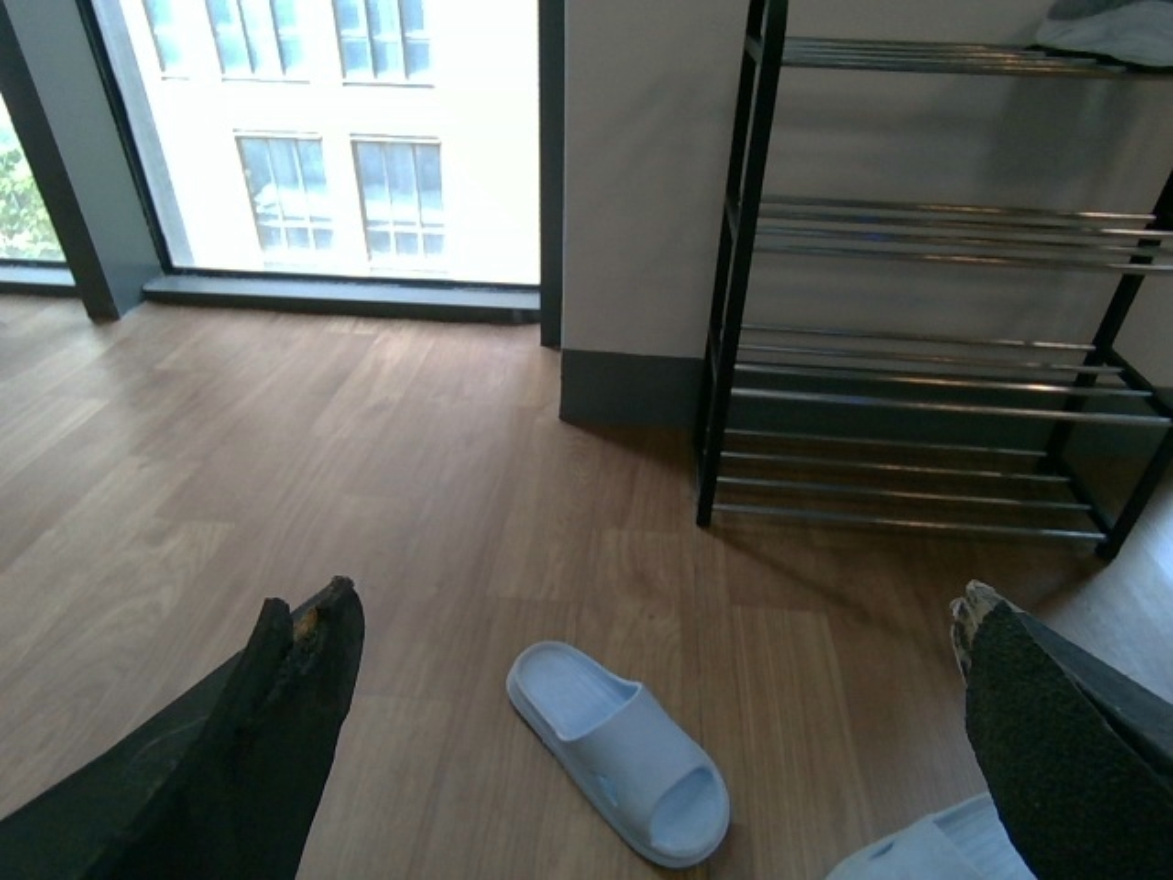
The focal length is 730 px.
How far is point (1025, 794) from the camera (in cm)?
8.1
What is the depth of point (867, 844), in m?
0.574
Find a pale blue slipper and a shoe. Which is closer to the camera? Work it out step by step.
Pale blue slipper: pixel (653, 783), depth ≈ 56.4 cm
Shoe: pixel (1129, 32), depth ≈ 63.2 cm
Comparison: 56.4 < 63.2
Closer to the camera: pale blue slipper
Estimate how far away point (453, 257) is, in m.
1.550
